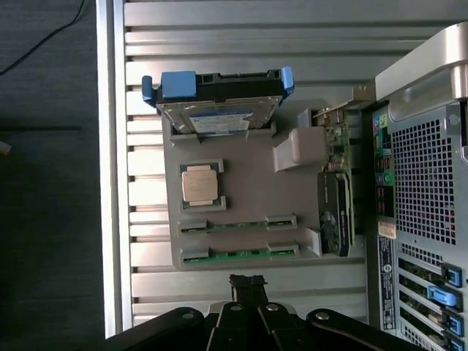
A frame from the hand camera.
Q1. Which should a helper touch first if told to work through the objects from left to right in this photo, the square silver CPU or the upright expansion card at pixel (x=336, y=211)?
A. the upright expansion card B. the square silver CPU
A1. B

Q2. Is this statement true or false: the square silver CPU is not to the right of the upright expansion card at pixel (x=336, y=211)?
A. true B. false
A2. A

